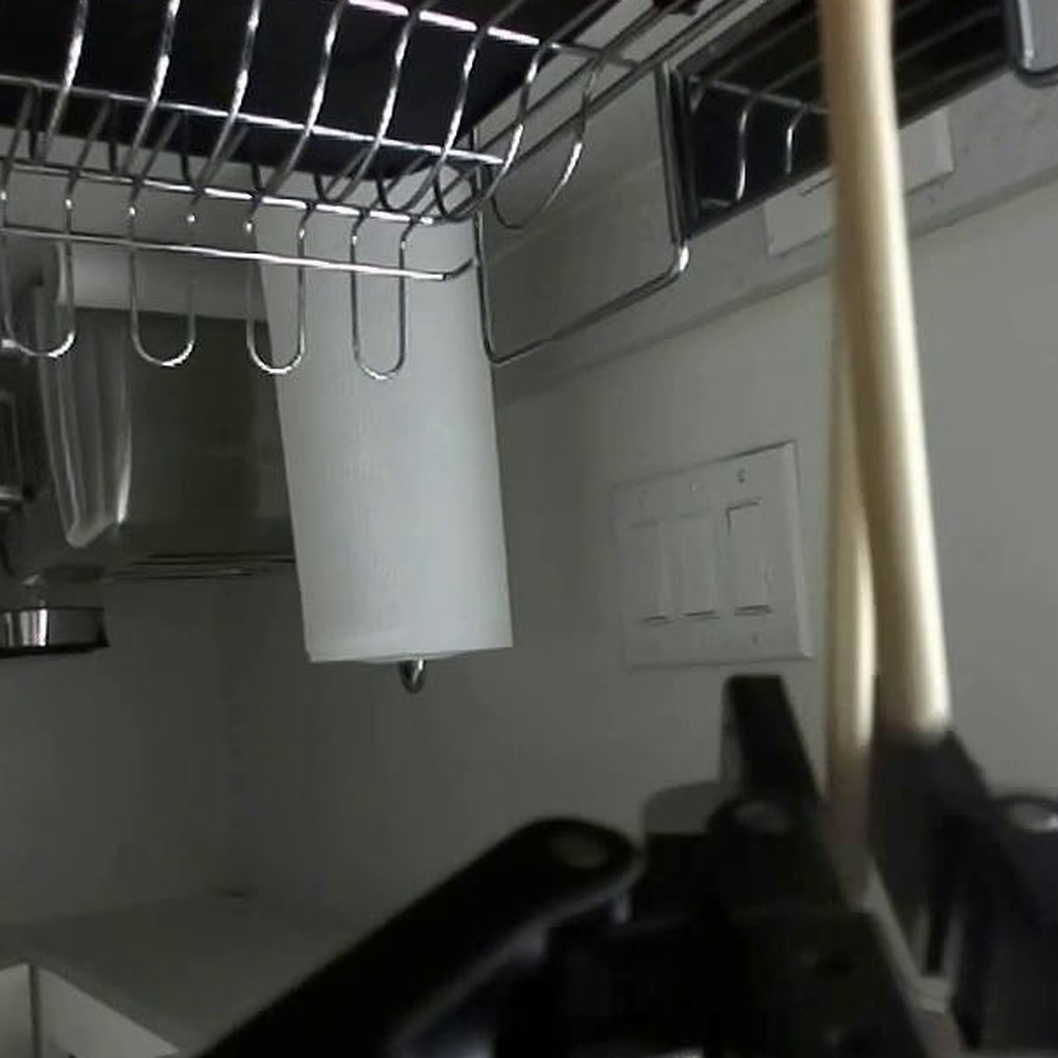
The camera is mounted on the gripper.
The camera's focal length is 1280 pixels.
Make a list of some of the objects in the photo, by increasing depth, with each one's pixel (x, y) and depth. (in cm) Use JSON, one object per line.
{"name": "white paper towel roll", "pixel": [394, 480], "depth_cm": 67.9}
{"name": "white light switch panel", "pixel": [709, 556], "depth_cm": 78.9}

